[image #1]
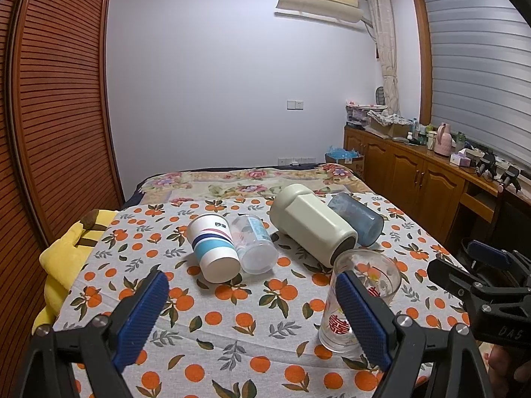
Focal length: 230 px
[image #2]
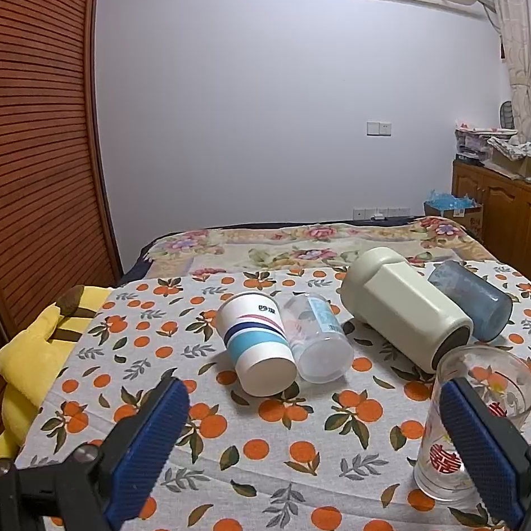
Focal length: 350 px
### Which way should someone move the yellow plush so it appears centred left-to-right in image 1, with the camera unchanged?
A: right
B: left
A

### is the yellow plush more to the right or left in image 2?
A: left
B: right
A

